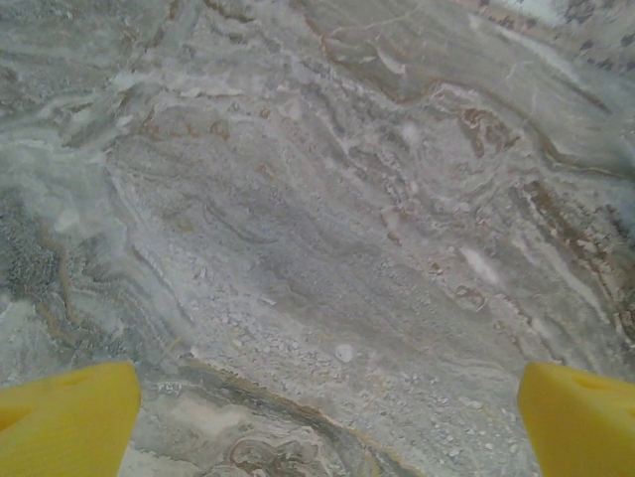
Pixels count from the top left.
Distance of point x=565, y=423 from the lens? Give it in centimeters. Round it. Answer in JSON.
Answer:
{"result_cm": 8}
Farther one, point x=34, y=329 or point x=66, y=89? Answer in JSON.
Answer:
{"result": "point x=66, y=89"}
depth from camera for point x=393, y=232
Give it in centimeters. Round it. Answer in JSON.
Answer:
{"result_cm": 26}
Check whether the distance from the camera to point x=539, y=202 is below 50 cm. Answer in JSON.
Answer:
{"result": true}
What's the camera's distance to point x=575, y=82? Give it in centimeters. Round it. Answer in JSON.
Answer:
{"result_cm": 36}
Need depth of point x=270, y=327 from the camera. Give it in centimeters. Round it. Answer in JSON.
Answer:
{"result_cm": 22}
